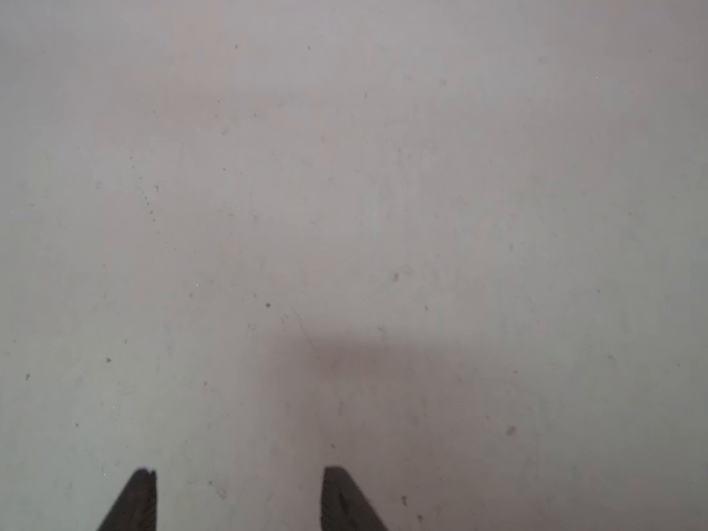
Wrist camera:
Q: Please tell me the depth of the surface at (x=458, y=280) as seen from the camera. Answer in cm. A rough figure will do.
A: Around 19 cm.
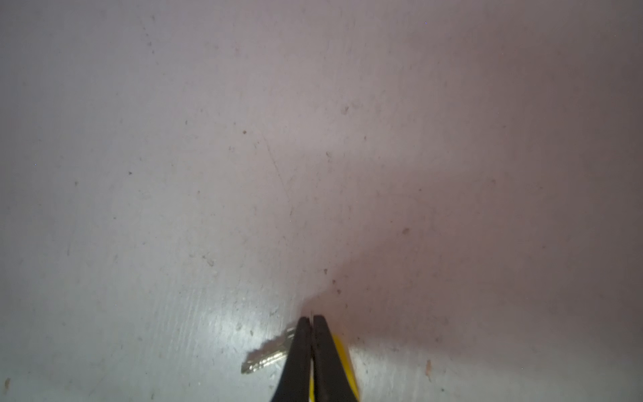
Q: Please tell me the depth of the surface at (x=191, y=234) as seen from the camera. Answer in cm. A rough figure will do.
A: Around 12 cm.
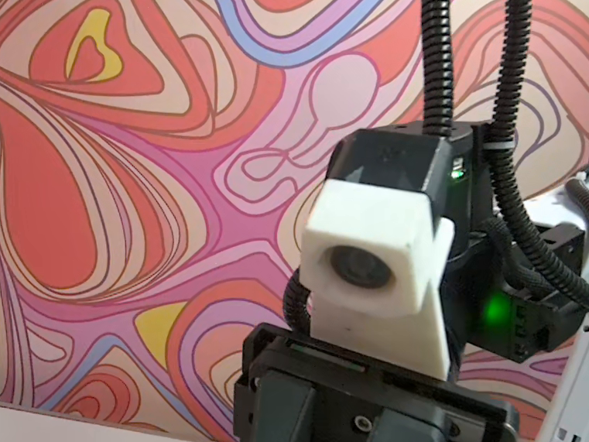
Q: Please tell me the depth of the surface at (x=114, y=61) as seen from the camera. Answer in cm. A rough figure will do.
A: Around 74 cm.
